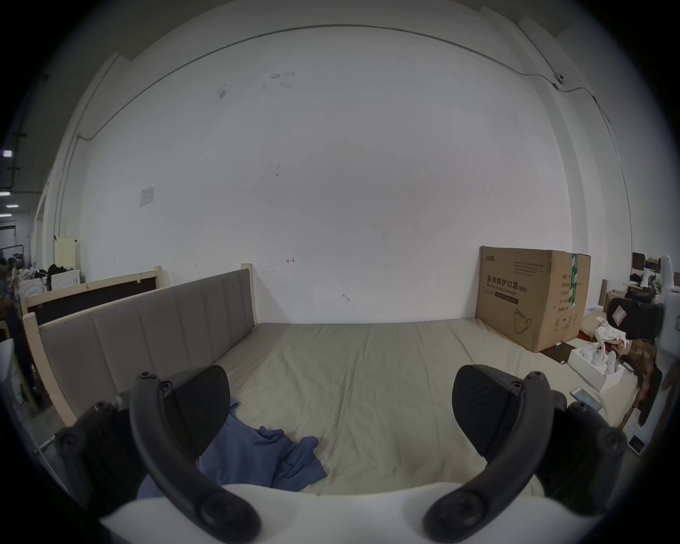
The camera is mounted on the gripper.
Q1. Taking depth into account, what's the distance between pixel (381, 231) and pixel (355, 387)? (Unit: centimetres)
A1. 85.8 centimetres

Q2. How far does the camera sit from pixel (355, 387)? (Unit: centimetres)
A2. 60.3 centimetres

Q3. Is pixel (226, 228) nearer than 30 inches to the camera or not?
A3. no

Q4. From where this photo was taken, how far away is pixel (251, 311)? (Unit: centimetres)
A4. 112.4 centimetres

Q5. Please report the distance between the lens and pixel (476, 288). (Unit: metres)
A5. 1.188 metres

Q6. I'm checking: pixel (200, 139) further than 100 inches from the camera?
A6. no

